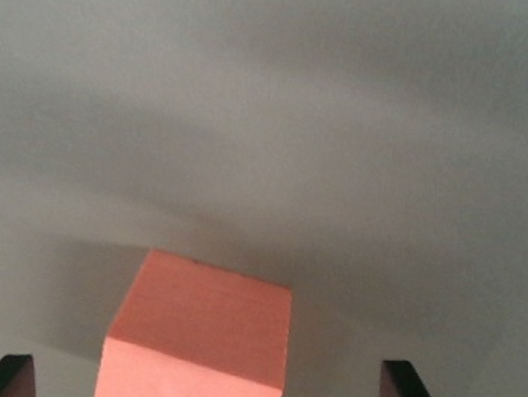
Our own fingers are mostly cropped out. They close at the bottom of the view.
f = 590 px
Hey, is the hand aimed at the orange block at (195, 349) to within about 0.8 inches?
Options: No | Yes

Yes

